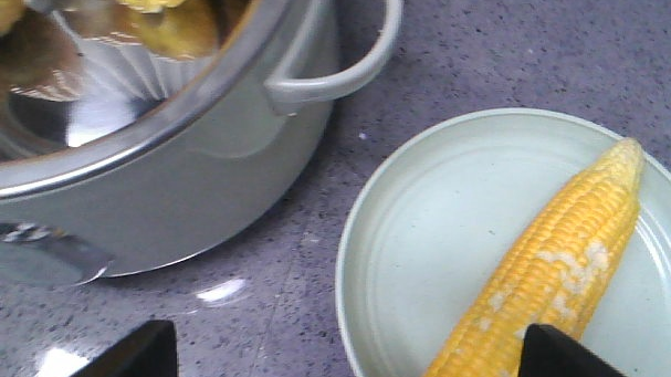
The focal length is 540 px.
The side of the gripper that the light green plate is on is the right.
To bring the tool in line with the corn at (551, 279), nudge it right.
The remaining forward travel before the fingers are even with the light green plate is 181 mm.
To be level with the corn at (551, 279), the gripper must still advance 122 mm.
